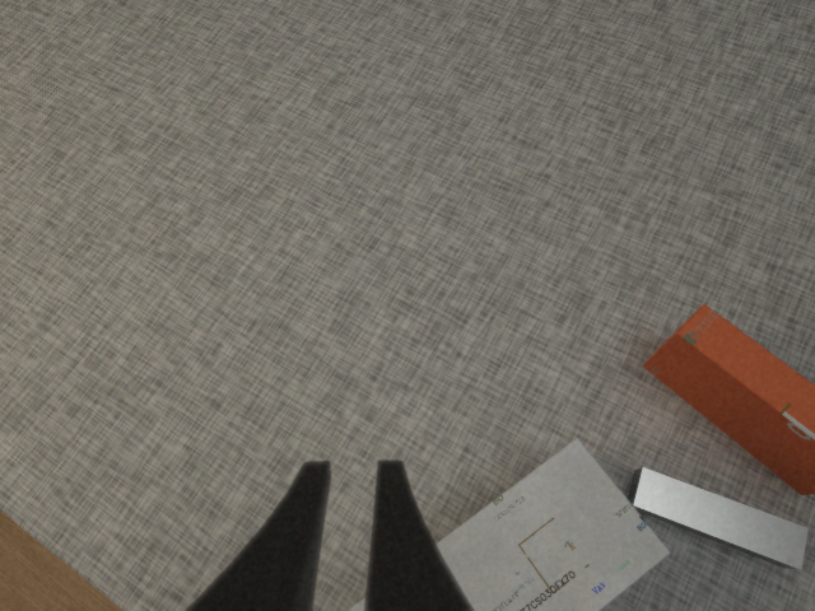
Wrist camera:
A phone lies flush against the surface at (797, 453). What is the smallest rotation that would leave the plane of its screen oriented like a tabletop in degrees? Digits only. 90
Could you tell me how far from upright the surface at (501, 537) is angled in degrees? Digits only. 90
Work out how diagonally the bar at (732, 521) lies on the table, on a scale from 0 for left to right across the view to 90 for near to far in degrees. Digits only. 22
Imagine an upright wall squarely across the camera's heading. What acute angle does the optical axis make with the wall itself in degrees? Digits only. 22
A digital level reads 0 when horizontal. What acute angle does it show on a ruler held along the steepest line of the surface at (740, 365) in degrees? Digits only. 0
